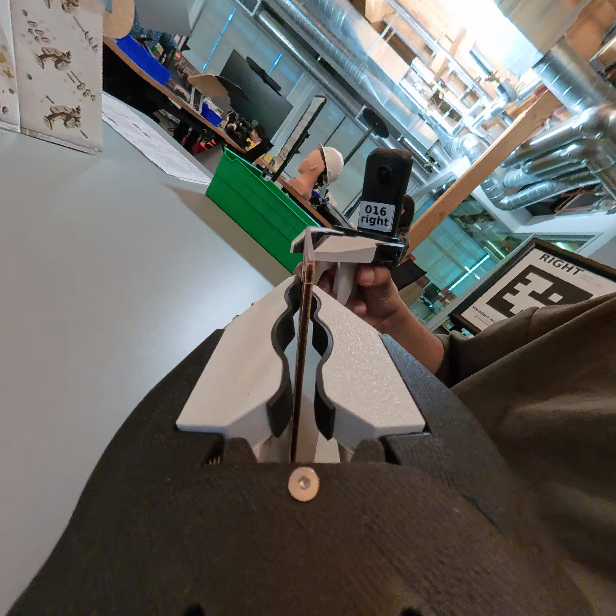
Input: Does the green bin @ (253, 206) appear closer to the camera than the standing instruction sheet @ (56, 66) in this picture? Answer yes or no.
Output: no
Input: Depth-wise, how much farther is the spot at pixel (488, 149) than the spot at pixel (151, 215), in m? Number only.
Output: 2.200
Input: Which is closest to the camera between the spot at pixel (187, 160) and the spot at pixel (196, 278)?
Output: spot at pixel (196, 278)
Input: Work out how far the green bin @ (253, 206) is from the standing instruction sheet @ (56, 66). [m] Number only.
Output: 0.308
